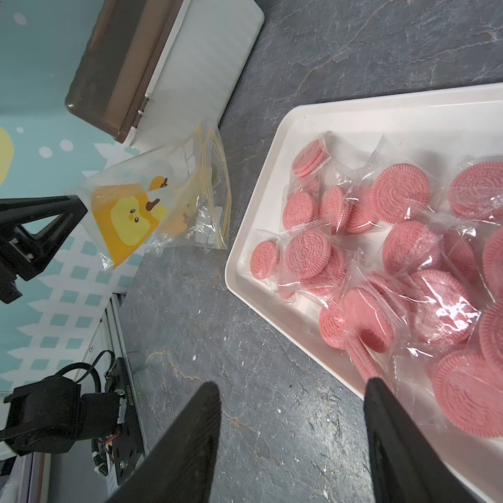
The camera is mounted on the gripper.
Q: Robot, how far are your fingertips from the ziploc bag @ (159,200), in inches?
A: 14 inches
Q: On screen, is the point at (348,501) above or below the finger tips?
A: below
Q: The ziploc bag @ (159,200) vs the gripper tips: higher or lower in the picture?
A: higher
